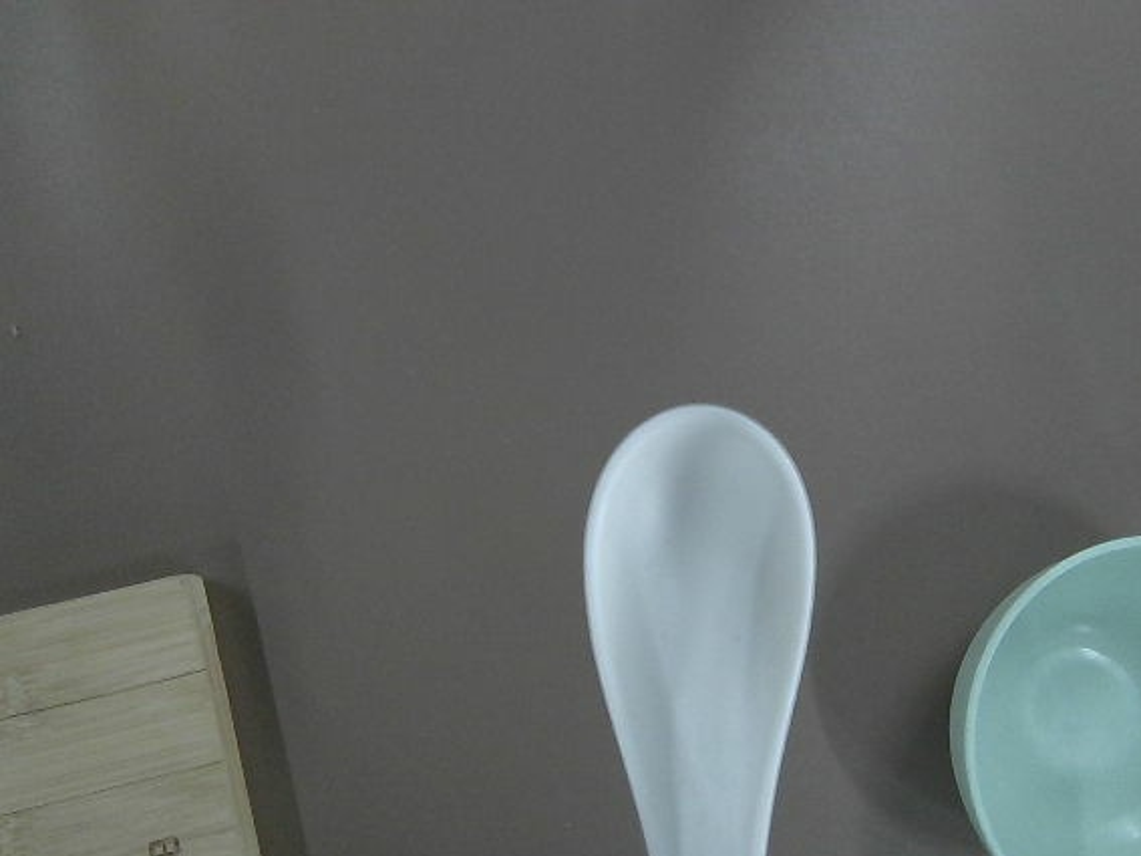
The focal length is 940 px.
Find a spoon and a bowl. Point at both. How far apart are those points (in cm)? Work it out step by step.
Spoon: at (681, 665), depth ≈ 20.4 cm
Bowl: at (1119, 695), depth ≈ 34.5 cm
Difference across the image ≈ 17.2 cm
Depth difference = 34.5 − 20.4 = 14.1 cm
Total distance = √(difference across the image² + depth difference²) = √(17.2² + 14.1²) = 22.2 cm
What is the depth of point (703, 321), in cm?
35.6
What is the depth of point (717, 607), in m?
0.215
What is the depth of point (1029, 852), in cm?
31.4
